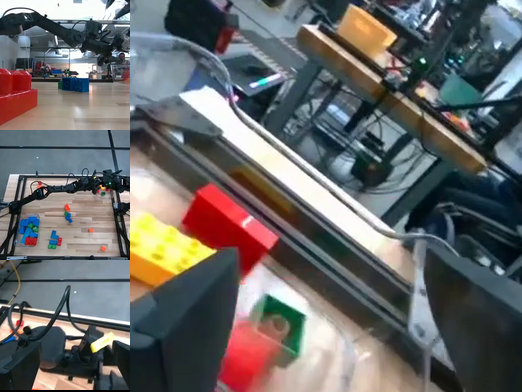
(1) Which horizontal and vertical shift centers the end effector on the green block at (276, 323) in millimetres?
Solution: left 26 millimeters, then down 93 millimeters
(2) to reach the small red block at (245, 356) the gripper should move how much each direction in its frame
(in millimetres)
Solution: left 42 millimeters, then down 98 millimeters, then forward 68 millimeters
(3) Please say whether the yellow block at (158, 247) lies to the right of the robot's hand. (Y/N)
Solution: N
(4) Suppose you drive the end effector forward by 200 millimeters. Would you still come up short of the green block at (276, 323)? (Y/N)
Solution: N
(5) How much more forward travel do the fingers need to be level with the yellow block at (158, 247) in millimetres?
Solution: ~101 millimeters
